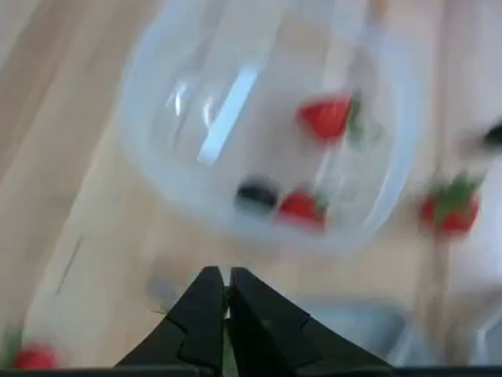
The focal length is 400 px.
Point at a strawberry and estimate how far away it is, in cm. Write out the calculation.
Pixel: (450, 205)
Edge pixels: (442, 234), (459, 175)
Span in the image = √((459 - 442)² + (234 - 175)²) = 61 px
Actual span ≈ 4.0 cm
Distance = focal length · actual span / span in the image = 400 · 4.0 / 61 = 26.2 cm
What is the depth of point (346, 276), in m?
0.245
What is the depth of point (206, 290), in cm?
8.7
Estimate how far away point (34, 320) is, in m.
0.208
